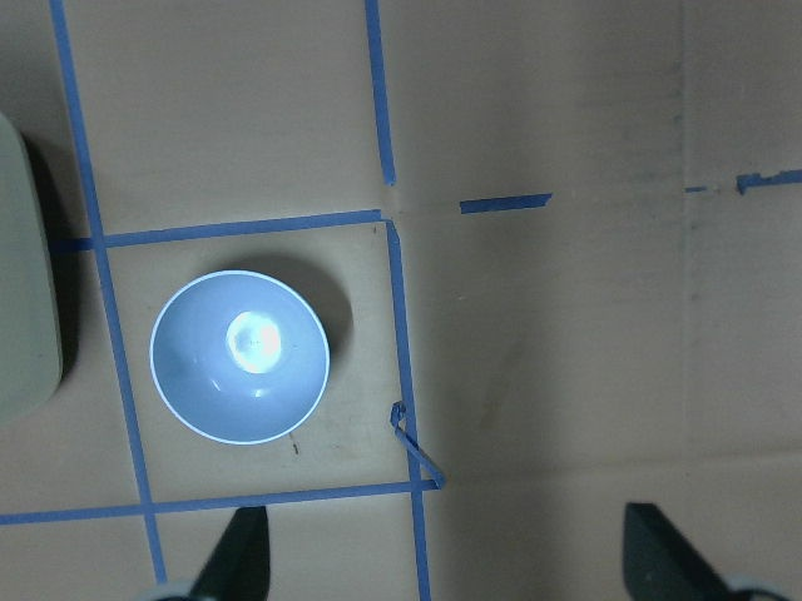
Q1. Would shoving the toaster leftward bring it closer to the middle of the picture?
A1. No.

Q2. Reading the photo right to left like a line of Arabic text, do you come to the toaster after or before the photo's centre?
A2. After.

